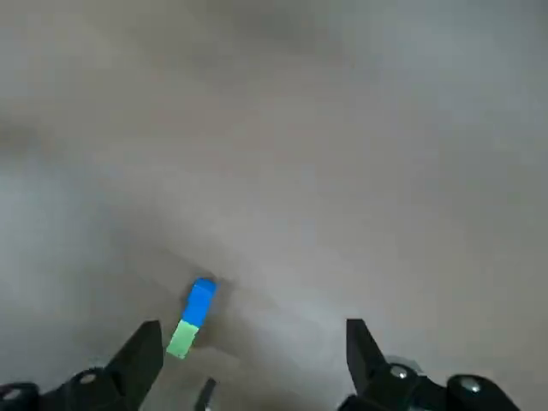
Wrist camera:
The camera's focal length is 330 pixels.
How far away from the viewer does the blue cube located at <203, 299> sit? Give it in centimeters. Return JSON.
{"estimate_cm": 30.5}
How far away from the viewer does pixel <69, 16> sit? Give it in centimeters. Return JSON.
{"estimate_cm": 27.5}
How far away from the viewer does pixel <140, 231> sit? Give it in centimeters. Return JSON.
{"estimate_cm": 31.5}
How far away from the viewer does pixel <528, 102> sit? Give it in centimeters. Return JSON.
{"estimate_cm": 28.6}
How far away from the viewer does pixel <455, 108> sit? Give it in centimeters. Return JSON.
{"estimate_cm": 29.0}
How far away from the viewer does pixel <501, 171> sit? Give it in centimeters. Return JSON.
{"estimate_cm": 30.2}
